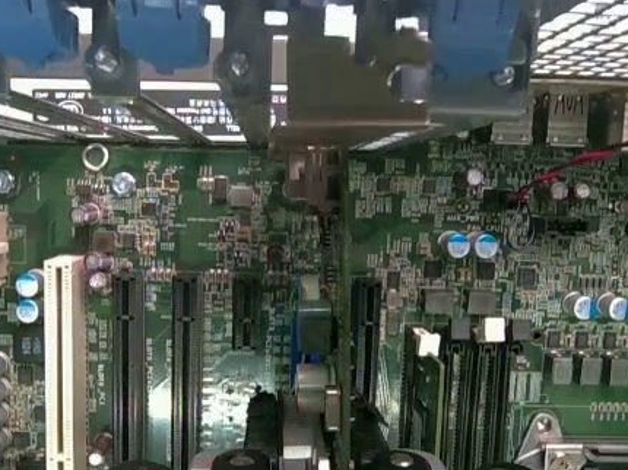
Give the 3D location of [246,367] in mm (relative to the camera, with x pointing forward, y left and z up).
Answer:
(202, 24, -47)

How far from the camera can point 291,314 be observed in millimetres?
202

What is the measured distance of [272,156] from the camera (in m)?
0.20

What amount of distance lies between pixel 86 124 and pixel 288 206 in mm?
76

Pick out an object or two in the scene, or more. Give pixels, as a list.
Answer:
- gpu (307, 391)

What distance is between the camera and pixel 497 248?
19.6 centimetres

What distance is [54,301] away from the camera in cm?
18.2

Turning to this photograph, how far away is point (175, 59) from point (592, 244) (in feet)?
0.58

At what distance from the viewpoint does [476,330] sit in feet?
0.65

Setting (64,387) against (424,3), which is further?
(64,387)

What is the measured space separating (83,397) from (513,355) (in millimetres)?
152

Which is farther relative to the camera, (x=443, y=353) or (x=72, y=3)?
(x=443, y=353)

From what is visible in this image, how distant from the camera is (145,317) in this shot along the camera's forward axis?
0.20 metres

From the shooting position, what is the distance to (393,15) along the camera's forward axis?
8.4cm

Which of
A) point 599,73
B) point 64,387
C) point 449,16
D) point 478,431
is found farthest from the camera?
point 478,431

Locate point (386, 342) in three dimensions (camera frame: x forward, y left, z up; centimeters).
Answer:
(20.5, -2.5, -3.8)

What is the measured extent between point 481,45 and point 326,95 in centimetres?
2.4

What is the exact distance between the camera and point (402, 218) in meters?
0.20
